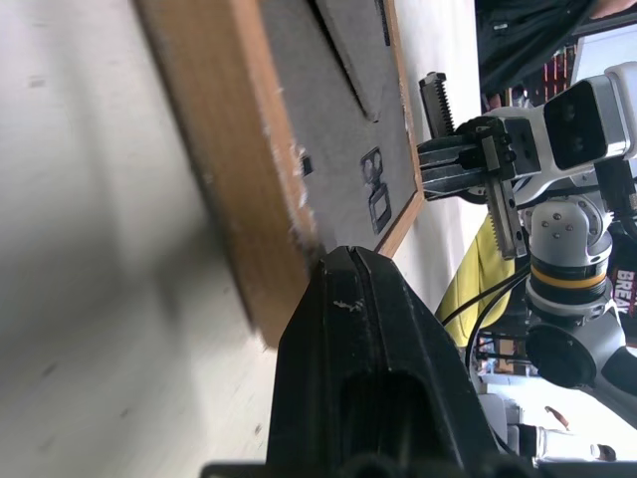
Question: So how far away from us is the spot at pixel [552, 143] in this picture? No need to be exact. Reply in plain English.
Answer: It's about 21 cm away.

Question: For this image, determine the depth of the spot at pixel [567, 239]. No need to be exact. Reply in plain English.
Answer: Depth: 29 cm.

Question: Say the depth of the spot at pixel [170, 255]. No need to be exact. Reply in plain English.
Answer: Its depth is about 9 cm.

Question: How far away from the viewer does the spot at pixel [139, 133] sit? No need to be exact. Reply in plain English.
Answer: It's 8 cm away.

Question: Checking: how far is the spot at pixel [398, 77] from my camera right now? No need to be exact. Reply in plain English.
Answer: That's 18 cm.

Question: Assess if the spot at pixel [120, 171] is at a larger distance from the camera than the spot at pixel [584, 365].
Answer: no

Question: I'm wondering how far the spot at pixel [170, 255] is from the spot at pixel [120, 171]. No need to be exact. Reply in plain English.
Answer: My estimate is 2 cm.

